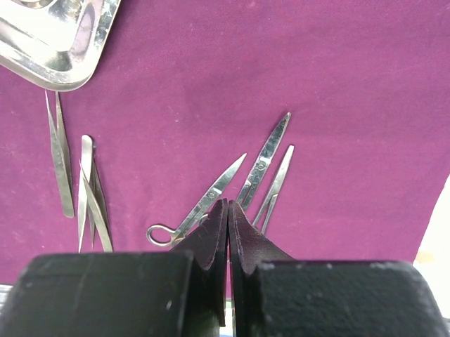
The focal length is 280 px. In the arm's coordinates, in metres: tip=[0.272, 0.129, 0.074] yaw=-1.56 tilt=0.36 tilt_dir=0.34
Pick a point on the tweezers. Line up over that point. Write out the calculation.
Tweezers: pixel (58, 140)
Where the gripper would land: (239, 152)
Gap right in the picture ≈ -0.142 m
Gap up in the picture ≈ 0.005 m
Picture right, in the arm's axes = (cos(yaw), sin(yaw)) = (cos(-1.56), sin(-1.56)) = (0.011, -1.000)
Picture up, in the arm's axes = (-sin(yaw), cos(yaw)) = (1.000, 0.011)
Move = gap right * picture right + gap up * picture up = -0.142 * (0.011, -1.000) + 0.005 * (1.000, 0.011) = (0.003, 0.142) m
New position = tip + move = (0.272, 0.129) + (0.003, 0.142) = (0.275, 0.271) m
Length of the move = sqrt(0.003^2 + 0.142^2) = 0.142 m
Lined up before the move (within 0.02 m)? 0.142 >= 0.02, so no
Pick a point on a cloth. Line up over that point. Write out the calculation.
Cloth: pixel (195, 80)
Where the gripper would land: (239, 152)
Gap right in the picture ≈ -0.028 m
Gap up in the picture ≈ 0.052 m
Picture right, in the arm's axes = (cos(yaw), sin(yaw)) = (cos(-1.56), sin(-1.56)) = (0.011, -1.000)
Picture up, in the arm's axes = (-sin(yaw), cos(yaw)) = (1.000, 0.011)
Move = gap right * picture right + gap up * picture up = -0.028 * (0.011, -1.000) + 0.052 * (1.000, 0.011) = (0.052, 0.029) m
New position = tip + move = (0.272, 0.129) + (0.052, 0.029) = (0.324, 0.158) m
Length of the move = sqrt(0.052^2 + 0.029^2) = 0.060 m
Lined up before the move (within 0.02 m)? 0.060 >= 0.02, so no
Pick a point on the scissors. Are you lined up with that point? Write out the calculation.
Scissors: pixel (213, 193)
Where the gripper would land: (239, 152)
Gap right in the picture ≈ -0.021 m
Gap up in the picture ≈ -0.040 m
Picture right, in the arm's axes = (cos(yaw), sin(yaw)) = (cos(-1.56), sin(-1.56)) = (0.011, -1.000)
Picture up, in the arm's axes = (-sin(yaw), cos(yaw)) = (1.000, 0.011)
Move = gap right * picture right + gap up * picture up = -0.021 * (0.011, -1.000) + (-0.040) * (1.000, 0.011) = (-0.040, 0.021) m
New position = tip + move = (0.272, 0.129) + (-0.040, 0.021) = (0.232, 0.150) m
Length of the move = sqrt((-0.040)^2 + 0.021^2) = 0.045 m
Lined up (within 0.02 m)? 0.045 >= 0.02, so no
